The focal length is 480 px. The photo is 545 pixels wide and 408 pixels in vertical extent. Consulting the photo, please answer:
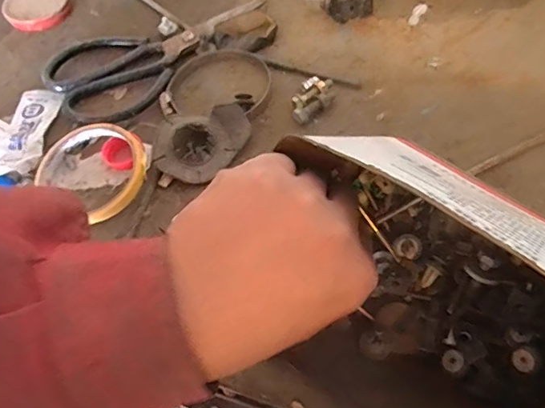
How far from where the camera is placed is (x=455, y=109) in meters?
0.399

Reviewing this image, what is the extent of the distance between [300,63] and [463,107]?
16.1cm

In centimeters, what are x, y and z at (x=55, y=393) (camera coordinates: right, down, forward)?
(-7.2, 6.5, 18.0)

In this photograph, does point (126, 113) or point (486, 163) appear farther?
point (126, 113)

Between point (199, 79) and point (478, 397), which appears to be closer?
point (478, 397)

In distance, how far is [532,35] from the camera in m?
0.433

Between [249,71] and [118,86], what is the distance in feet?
0.396

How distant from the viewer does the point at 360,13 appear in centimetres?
47.6

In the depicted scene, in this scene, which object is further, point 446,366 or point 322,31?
point 322,31

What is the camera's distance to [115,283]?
0.183 meters

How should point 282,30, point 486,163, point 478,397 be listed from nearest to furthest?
point 478,397 → point 486,163 → point 282,30

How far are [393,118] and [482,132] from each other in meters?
0.077

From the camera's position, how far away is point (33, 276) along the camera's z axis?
18.5 centimetres

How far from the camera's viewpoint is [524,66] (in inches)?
16.26

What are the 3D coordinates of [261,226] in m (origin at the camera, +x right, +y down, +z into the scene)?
(-0.003, 0.009, 0.189)

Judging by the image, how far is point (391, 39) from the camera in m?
0.462

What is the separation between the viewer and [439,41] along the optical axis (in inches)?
17.70

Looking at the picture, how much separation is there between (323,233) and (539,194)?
240 millimetres

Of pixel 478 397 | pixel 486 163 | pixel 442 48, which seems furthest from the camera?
pixel 442 48

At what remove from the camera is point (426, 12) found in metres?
0.473

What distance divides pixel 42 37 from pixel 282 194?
0.452m

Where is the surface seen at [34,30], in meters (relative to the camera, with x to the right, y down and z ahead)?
(-0.234, -0.176, 0.541)

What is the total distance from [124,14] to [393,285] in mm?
431
